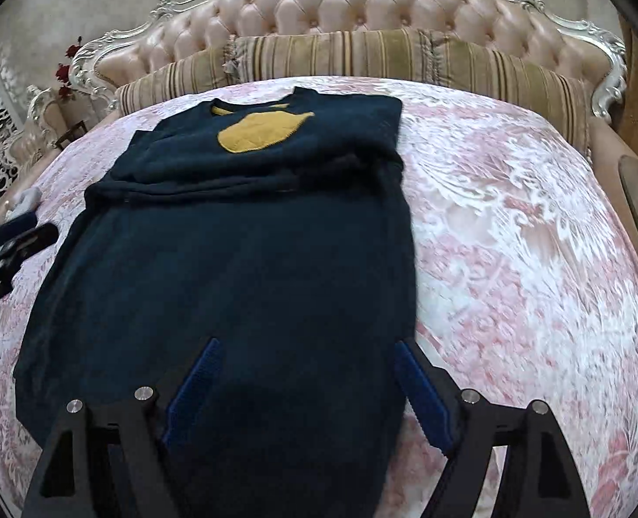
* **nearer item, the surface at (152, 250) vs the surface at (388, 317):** the surface at (388, 317)
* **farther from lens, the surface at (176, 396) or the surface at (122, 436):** the surface at (176, 396)
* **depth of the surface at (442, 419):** 6.4 cm
